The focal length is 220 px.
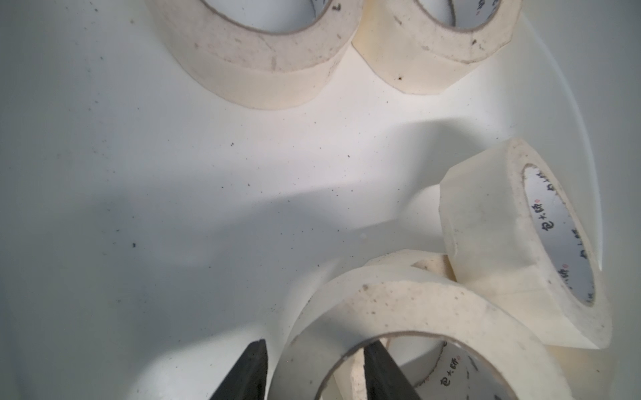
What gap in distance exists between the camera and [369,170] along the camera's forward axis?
6.02 inches

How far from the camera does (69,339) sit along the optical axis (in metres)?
0.110

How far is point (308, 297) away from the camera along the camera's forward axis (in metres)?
0.142

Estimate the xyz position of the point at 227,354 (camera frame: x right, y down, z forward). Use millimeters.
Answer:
(-52, 79, 130)

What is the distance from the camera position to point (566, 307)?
3.88 inches

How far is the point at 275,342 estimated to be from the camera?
137 mm

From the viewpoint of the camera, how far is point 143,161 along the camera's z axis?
118 millimetres

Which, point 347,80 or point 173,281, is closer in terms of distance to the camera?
point 173,281

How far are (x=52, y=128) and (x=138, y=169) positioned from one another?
0.038 meters

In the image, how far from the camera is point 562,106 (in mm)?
154

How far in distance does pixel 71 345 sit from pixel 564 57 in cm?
32.9

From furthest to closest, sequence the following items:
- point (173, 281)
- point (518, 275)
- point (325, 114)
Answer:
point (325, 114) > point (173, 281) > point (518, 275)

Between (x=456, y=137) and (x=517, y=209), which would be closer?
(x=517, y=209)

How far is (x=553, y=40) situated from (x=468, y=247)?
6.07 inches

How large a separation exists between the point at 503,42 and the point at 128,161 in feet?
0.758

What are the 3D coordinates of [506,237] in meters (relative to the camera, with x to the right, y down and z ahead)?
(0.087, 0.013, 0.103)

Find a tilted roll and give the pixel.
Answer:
[416, 305]

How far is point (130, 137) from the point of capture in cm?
11.7
